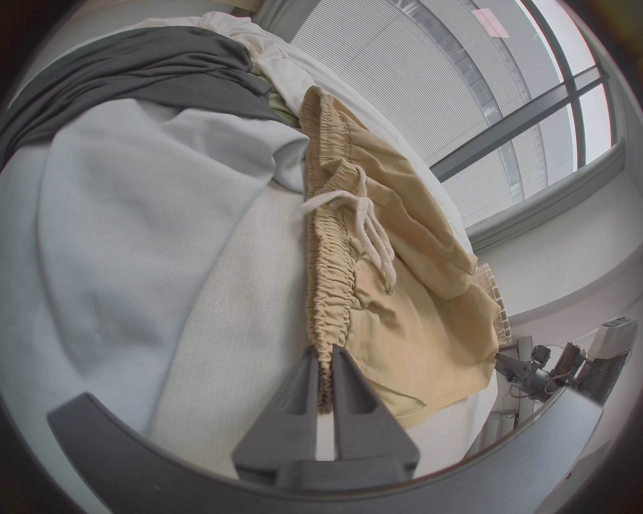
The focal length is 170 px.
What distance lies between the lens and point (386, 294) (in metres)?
0.129

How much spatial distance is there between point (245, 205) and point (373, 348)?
0.121 meters

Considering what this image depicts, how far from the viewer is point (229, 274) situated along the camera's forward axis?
86 mm

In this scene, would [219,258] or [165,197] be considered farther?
[219,258]

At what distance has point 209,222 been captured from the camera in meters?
0.078

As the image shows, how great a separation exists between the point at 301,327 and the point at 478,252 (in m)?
2.100

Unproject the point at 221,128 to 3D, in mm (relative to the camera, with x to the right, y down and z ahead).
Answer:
(-61, -78, 81)

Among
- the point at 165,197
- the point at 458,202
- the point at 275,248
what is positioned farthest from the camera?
the point at 458,202

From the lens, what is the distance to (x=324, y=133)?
0.134 meters

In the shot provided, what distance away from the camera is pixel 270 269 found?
3.98 inches

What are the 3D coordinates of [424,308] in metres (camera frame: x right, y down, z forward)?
(0.112, 0.056, 0.166)

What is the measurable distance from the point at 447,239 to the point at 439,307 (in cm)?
9.2

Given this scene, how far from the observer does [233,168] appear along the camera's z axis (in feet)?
0.305

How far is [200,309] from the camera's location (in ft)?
0.232

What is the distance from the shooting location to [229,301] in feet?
0.265

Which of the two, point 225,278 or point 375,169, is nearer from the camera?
point 225,278

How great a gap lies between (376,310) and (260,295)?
3.13 inches

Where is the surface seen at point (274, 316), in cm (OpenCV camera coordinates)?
(-2.6, 3.3, 9.2)

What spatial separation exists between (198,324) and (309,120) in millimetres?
213

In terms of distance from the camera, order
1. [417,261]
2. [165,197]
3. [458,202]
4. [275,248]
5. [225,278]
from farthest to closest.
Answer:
[458,202] > [417,261] > [275,248] > [225,278] > [165,197]

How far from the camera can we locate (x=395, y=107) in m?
0.828

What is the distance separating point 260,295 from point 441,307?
209mm

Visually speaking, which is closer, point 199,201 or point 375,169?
point 199,201
